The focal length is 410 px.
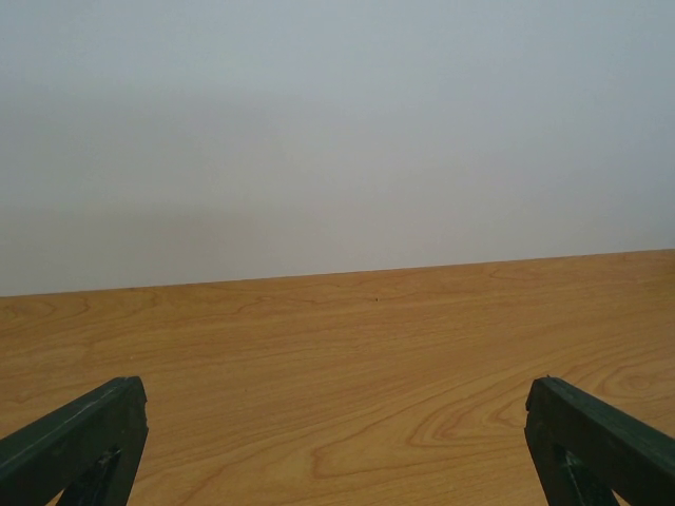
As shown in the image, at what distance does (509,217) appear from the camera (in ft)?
1.684

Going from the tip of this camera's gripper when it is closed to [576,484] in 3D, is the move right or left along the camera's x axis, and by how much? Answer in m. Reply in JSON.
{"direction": "right", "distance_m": 0.046}

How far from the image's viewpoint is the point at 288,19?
0.304 meters

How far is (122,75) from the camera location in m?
0.297

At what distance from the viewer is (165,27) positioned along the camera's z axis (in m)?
0.286

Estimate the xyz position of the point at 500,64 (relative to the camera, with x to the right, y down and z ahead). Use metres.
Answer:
(0.152, -0.173, 0.371)

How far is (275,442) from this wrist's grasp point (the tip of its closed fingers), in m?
0.282

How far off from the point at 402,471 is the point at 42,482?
0.342 m

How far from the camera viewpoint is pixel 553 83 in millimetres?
400

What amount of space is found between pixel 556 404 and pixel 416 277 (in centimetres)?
42.6

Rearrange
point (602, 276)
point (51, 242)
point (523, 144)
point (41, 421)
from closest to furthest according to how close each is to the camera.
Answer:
point (41, 421)
point (51, 242)
point (523, 144)
point (602, 276)

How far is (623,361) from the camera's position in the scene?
1.614 ft

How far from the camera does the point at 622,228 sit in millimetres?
597

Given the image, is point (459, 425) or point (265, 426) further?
point (459, 425)

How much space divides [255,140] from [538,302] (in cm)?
40.3

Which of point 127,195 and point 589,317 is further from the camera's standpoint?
point 589,317

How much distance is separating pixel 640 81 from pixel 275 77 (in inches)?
15.05

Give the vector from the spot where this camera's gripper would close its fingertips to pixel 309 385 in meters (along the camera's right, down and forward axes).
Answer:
(-0.023, 0.087, 0.289)

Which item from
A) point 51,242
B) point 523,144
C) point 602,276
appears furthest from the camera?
point 602,276

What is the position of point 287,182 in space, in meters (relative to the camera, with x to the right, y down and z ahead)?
(-0.044, -0.069, 0.393)

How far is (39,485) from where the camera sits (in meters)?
0.062

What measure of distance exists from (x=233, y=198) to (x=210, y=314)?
118 mm

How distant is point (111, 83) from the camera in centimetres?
29.9

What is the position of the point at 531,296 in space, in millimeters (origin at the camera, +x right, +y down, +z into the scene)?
(255, 54, 529)

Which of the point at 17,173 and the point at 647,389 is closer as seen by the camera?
the point at 17,173

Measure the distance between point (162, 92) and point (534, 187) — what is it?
1.348ft

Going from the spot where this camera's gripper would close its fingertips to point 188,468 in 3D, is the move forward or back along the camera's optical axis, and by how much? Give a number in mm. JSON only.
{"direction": "forward", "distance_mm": 222}
